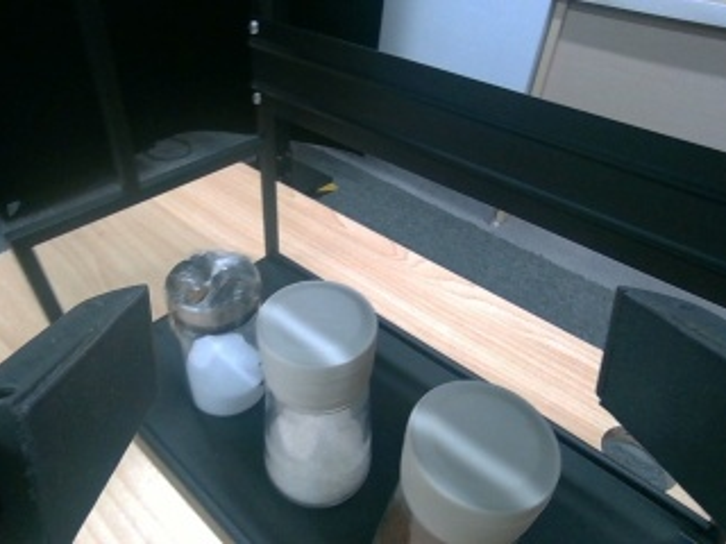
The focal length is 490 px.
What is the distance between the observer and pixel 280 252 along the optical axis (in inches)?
21.87

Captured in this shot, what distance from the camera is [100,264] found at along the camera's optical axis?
52.3 cm

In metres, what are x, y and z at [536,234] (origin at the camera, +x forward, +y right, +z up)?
(1.775, 0.607, 0.132)

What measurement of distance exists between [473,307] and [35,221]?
1.271 feet

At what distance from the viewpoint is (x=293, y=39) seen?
35.3 centimetres

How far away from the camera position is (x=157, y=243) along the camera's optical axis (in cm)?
55.8

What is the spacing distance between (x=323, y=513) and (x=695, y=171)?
0.916ft

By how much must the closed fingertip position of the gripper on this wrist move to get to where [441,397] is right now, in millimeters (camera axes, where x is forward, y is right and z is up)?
(104, 32, -48)

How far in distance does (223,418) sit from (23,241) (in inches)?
7.26

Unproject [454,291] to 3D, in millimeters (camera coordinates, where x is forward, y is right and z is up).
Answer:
(525, 95, -20)

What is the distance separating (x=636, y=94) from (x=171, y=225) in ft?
4.339

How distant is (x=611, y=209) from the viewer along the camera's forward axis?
0.260 m

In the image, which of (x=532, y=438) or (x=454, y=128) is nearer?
(x=532, y=438)

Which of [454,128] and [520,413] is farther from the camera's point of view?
[454,128]

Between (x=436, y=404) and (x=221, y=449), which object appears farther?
(x=221, y=449)

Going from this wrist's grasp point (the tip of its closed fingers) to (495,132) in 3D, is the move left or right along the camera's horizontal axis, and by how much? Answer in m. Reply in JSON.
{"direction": "right", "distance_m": 0.072}

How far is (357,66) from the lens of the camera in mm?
329

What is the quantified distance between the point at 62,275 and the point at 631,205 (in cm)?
52.0

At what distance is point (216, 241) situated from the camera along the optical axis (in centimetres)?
56.9

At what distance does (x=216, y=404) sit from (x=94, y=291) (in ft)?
0.734

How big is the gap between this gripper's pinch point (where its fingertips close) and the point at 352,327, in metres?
0.138

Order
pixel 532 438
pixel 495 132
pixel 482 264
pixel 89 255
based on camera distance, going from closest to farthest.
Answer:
pixel 532 438 → pixel 495 132 → pixel 89 255 → pixel 482 264

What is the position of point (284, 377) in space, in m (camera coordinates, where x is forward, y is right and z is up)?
(0.242, -0.039, -0.052)

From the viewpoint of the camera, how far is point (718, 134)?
1294 mm

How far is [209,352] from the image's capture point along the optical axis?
1.074 ft

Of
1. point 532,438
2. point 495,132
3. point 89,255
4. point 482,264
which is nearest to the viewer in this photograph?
point 532,438

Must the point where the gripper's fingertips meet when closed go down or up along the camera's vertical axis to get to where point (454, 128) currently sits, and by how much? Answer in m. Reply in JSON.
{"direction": "up", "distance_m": 0.093}
